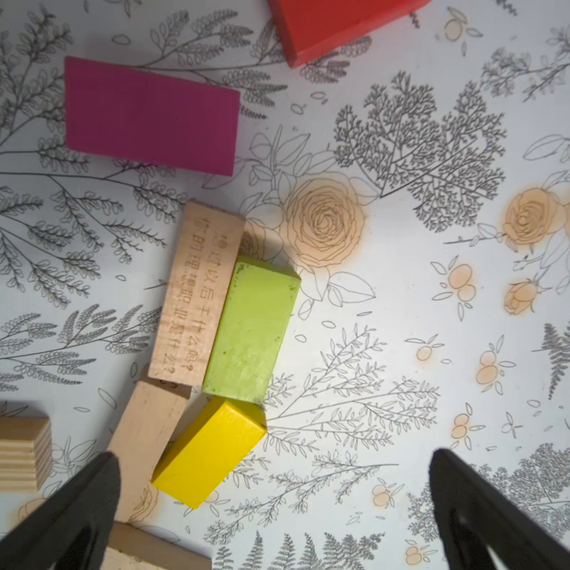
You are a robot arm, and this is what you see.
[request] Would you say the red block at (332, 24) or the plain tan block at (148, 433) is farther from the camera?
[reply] The plain tan block
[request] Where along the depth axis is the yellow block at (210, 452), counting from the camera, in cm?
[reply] 15.8cm
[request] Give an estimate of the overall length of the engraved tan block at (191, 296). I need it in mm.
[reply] 75mm
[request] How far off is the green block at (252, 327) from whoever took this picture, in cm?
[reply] 14.1cm
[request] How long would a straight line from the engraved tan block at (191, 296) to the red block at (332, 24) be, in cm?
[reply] 10.9cm
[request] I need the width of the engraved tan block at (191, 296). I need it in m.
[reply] 0.024m
